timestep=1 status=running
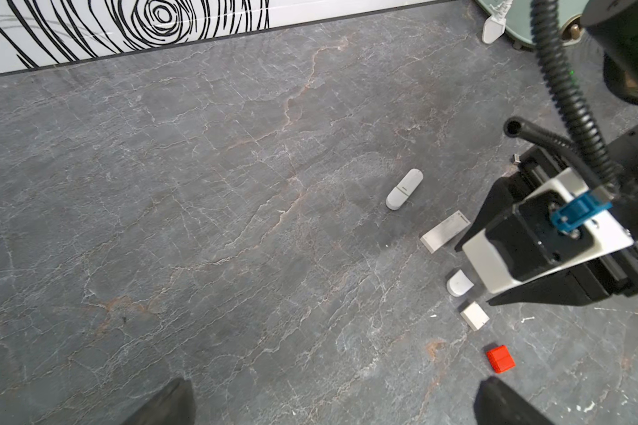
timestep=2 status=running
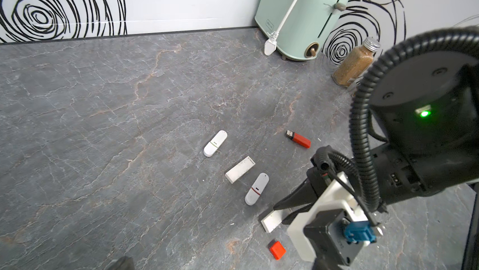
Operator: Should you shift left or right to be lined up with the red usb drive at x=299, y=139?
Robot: right
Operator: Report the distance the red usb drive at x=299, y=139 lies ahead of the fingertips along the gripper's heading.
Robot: about 11.5 in
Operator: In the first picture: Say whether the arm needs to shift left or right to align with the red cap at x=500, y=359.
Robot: right
